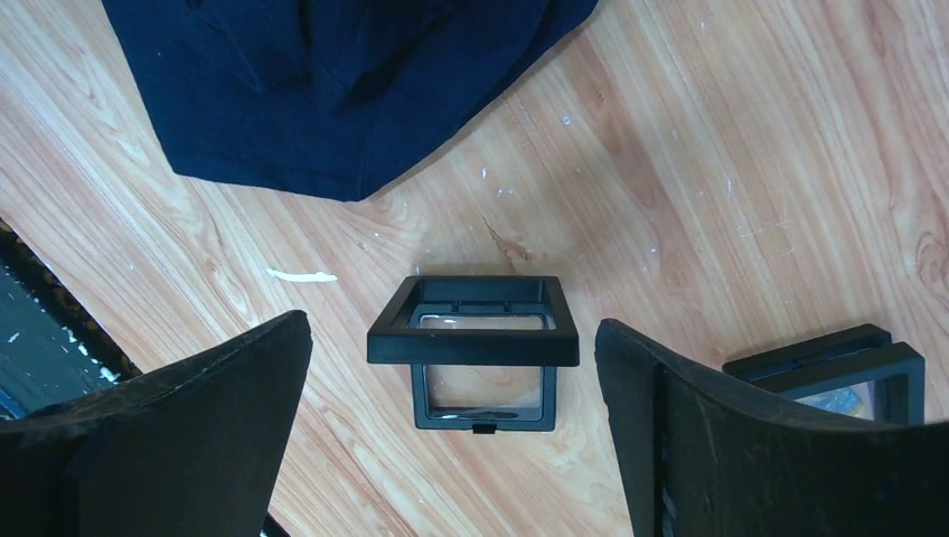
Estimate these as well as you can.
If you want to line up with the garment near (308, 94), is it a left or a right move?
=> left
